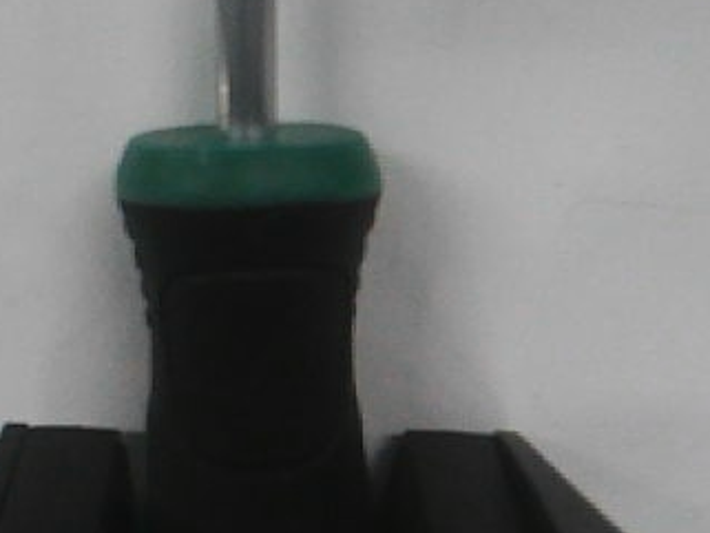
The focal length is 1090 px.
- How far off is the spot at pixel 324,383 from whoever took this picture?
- ~10.0 cm
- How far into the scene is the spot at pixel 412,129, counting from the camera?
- ~11.8 cm
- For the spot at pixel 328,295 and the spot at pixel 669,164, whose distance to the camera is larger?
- The spot at pixel 669,164
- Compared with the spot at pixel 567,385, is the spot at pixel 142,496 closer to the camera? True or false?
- True
